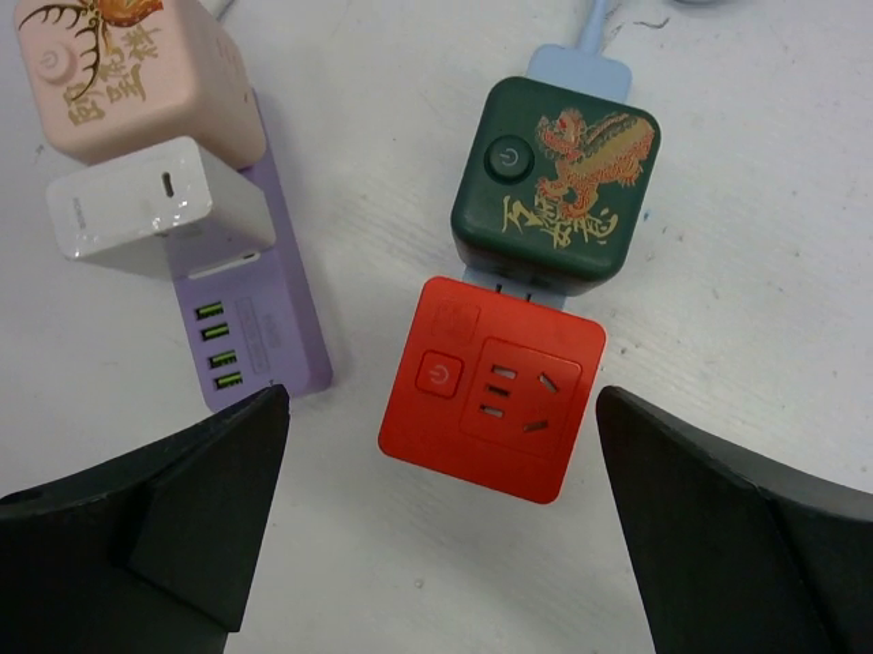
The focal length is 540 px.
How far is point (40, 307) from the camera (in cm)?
26.6
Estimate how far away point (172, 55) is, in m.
0.169
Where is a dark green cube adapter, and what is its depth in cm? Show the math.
Pixel: (562, 160)
Edges: (525, 282), (581, 94)
Apparent span = √((581 − 525)² + (282 − 94)²) = 196 px
True span ≈ 6.2 cm
Depth = focal length × true span / apparent span = 540 × 6.2 / 196 = 17.1 cm
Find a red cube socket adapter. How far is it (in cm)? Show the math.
Pixel: (498, 368)
Edges: (401, 361), (581, 417)
Apparent span = √((581 − 401)² + (417 − 361)²) = 189 px
True span ≈ 5.8 cm
Depth = focal length × true span / apparent span = 540 × 5.8 / 189 = 16.6 cm
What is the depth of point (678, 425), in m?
0.112
